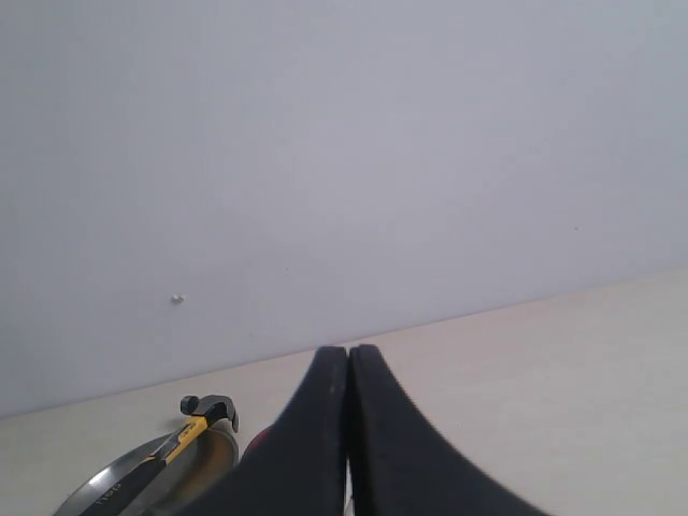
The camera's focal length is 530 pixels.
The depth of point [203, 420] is 60.7 cm.
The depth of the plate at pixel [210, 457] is 57.5 cm.
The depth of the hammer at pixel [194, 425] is 60.2 cm.
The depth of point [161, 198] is 70.3 cm.
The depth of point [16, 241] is 77.5 cm.
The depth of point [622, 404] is 44.6 cm.
